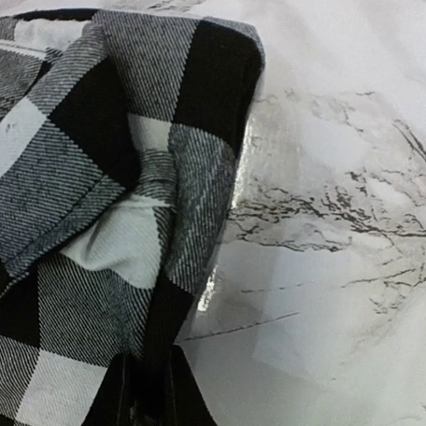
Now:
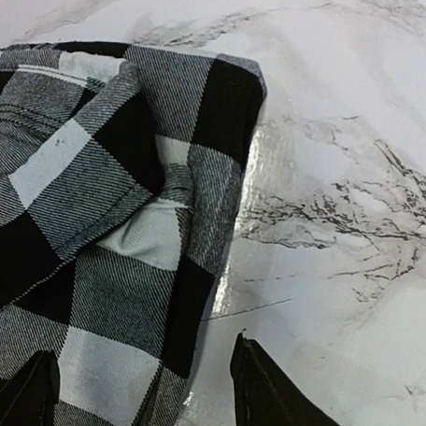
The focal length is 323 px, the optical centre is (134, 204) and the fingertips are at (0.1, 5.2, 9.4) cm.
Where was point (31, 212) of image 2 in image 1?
out of view
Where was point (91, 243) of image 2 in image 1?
[47, 254]
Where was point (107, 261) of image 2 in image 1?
[76, 271]
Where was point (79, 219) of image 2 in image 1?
[35, 222]
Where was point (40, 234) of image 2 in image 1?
out of view
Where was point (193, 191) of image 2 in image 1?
[176, 184]
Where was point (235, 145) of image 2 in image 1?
[228, 123]
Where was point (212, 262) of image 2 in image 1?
[189, 277]
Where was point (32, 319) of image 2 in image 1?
out of view
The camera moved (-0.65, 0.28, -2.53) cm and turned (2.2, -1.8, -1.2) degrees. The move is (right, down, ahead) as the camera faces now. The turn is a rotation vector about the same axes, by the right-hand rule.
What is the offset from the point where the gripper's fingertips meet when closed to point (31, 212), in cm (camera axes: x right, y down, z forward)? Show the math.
Match in image 1: out of view, so can't triangulate
Estimated depth ~ 12.0 cm
Right of the camera ~ -4.0 cm
Down from the camera ~ 0.3 cm
From the fingertips = (right, down, depth) - fingertips = (-4.0, 0.3, 12.0) - (0.1, 5.2, 9.4) = (-4.1, -4.9, 2.6) cm
Between the fingers? no
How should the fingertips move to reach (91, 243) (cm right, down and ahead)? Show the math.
Match in image 1: (47, 254)
Lens distortion: small
With the camera's turn undone = (47, 254) rotated by (-2.2, 1.8, 1.2) degrees = (56, 265)
Parallax in x = 56 - 91 = -35 px
Pixels from centre = 56 - 134 = -78 px
Depth = (focal length * move right - pixels from centre * move ahead) / parallax = (323 * (-0.65) - (-78) * (-2.53)) / (-35) = (-209.95 - 197.34) / (-35) = -407.29 / (-35) = 11.6 cm
Right of the camera = (x - centre x) * depth / focal length = (91 - 134) * 11.6 / 323 = -1.5 cm
Down from the camera = (y - centre y) * depth / focal length = (243 - 204) * 11.6 / 323 = 1.4 cm
From the fingertips = (right, down, depth) - fingertips = (-1.5, 1.4, 11.6) - (0.1, 5.2, 9.4) = (-1.6, -3.8, 2.2) cm
Between the fingers? no
